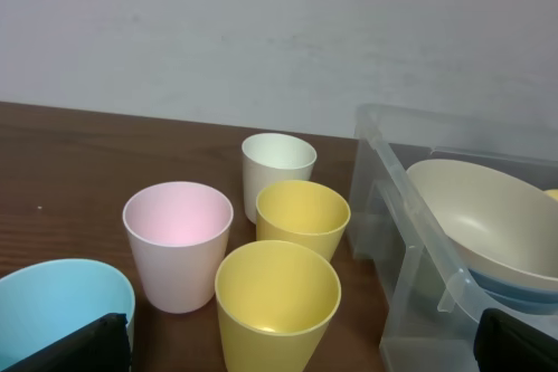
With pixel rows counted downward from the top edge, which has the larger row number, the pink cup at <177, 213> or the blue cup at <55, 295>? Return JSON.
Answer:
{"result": "the blue cup"}
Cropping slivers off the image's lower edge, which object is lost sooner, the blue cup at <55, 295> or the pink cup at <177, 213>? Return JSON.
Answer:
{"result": "the blue cup"}
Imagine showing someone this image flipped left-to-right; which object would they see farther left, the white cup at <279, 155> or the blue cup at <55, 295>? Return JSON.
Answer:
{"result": "the white cup"}
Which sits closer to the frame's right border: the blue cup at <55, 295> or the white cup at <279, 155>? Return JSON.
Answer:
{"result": "the white cup"}
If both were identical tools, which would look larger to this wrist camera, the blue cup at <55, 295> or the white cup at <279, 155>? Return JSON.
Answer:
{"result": "the blue cup"}
